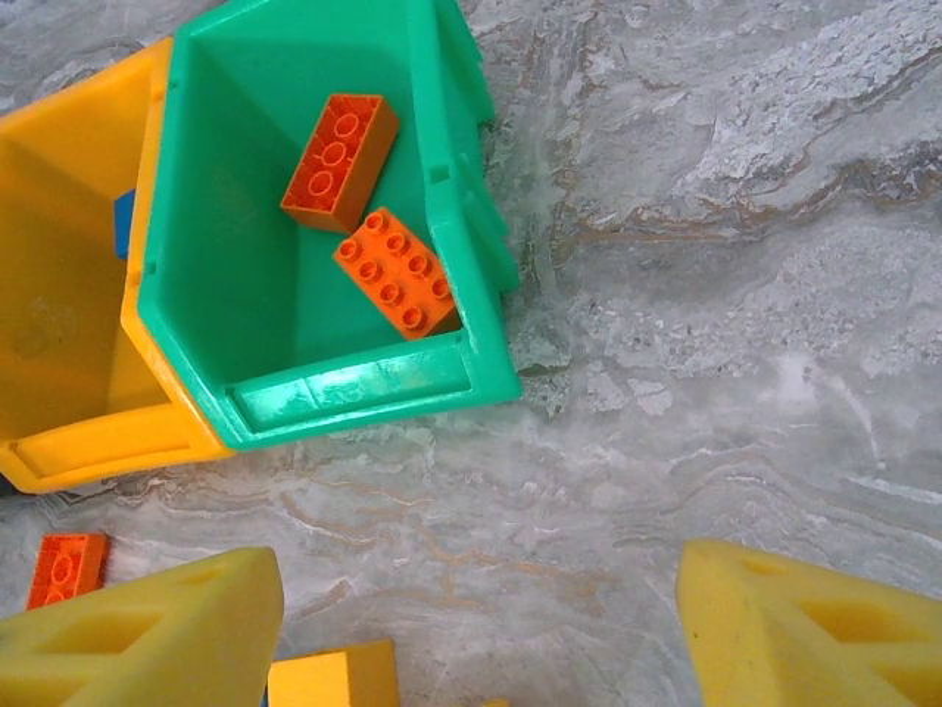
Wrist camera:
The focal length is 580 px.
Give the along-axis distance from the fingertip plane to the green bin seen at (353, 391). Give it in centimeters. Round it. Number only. 11
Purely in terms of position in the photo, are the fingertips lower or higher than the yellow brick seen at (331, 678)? higher
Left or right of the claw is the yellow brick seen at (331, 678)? left
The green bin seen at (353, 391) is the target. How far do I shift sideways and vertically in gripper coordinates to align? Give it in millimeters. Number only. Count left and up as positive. (43, -28)
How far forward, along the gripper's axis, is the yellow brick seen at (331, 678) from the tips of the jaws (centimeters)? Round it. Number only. 5
